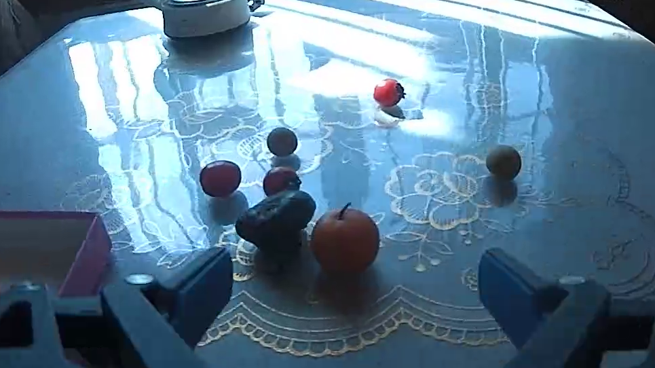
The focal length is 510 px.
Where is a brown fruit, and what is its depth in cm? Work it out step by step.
Position in the image: (343, 244)
Opposite edges: (315, 257), (377, 226)
Size in the image = √((377 - 315)² + (257 - 226)²) = 69 px
Actual size ≈ 3.8 cm
Depth = focal length · actual size / size in the image = 510 · 3.8 / 69 = 28.1 cm
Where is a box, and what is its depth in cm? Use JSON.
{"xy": [57, 250], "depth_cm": 29.4}
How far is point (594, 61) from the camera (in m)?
0.538
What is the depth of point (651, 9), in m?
1.117
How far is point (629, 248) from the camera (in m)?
0.278
